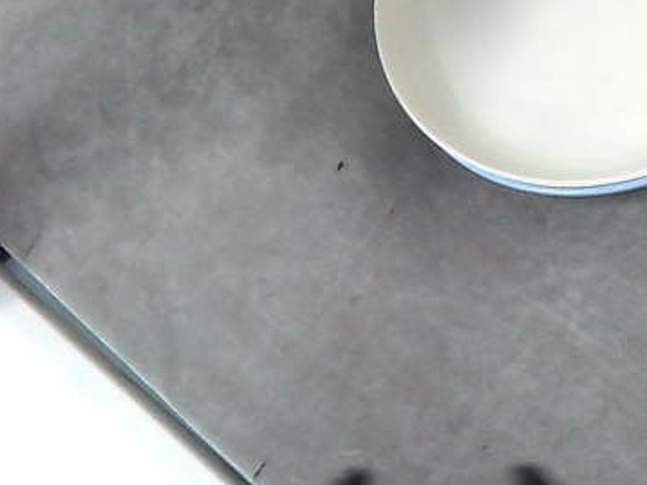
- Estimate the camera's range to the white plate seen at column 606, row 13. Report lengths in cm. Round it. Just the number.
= 37
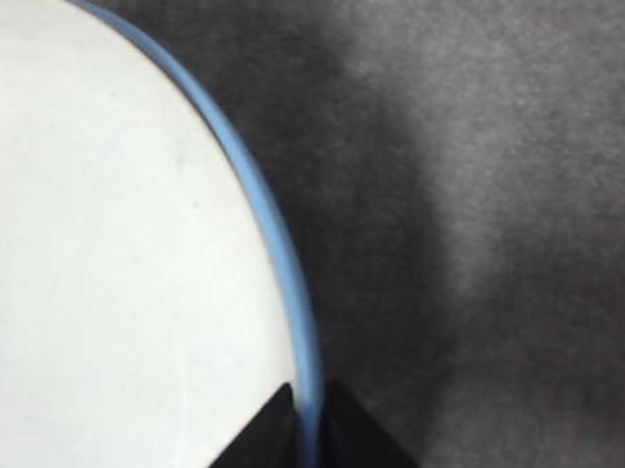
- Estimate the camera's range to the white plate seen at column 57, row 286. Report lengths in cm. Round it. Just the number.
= 15
